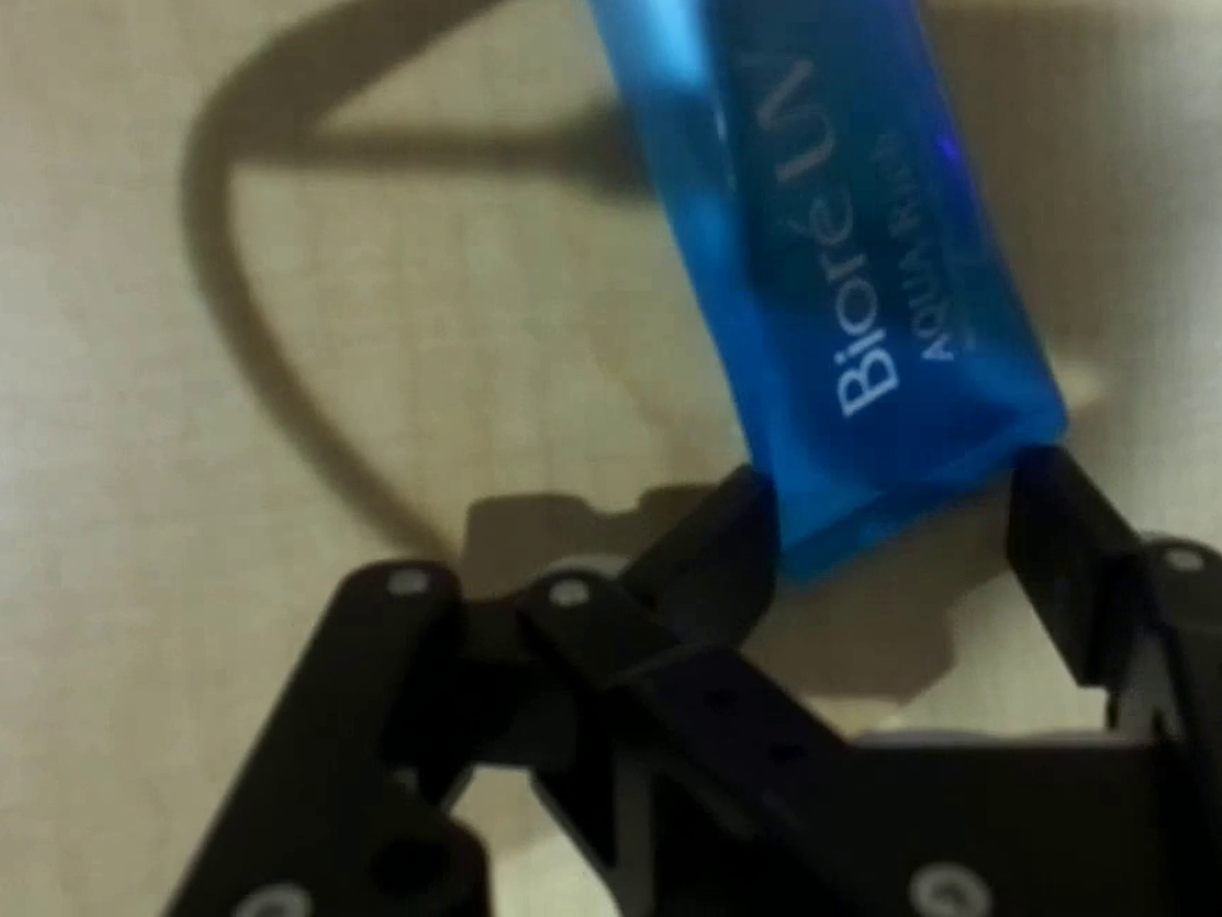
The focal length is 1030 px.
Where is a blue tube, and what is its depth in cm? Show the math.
Position in the image: (850, 232)
Endpoints: (679, 247), (962, 149)
Size in the image = √((962 - 679)² + (247 - 149)²) = 299 px
Real size ≈ 4.1 cm
Distance = focal length · real size / size in the image = 1030 · 4.1 / 299 = 14.1 cm
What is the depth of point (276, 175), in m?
0.139
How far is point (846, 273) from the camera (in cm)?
13.9
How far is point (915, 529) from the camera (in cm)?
17.0
